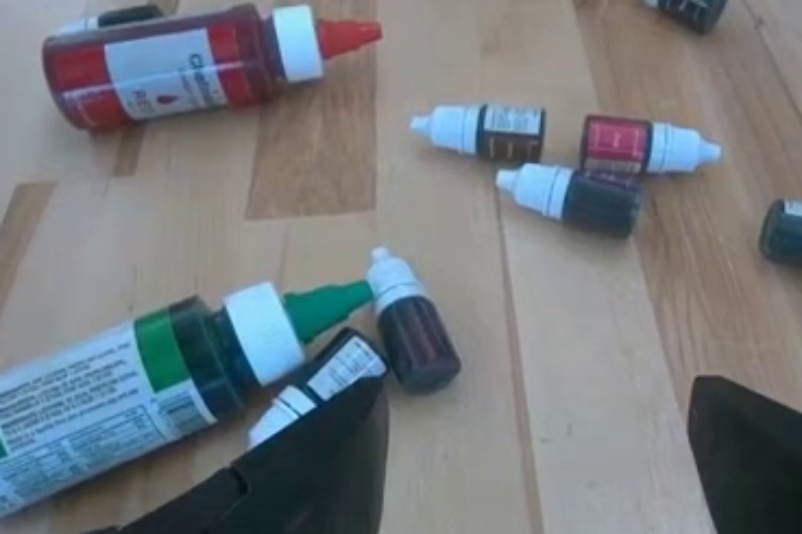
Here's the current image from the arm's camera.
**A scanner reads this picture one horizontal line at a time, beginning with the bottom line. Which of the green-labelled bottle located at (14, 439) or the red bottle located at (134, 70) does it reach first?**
The green-labelled bottle

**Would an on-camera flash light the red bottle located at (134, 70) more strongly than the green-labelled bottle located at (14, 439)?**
No

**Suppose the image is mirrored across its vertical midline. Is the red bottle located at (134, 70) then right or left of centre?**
Right

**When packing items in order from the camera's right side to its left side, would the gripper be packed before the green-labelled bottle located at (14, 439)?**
Yes

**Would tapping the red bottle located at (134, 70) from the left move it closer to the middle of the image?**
Yes

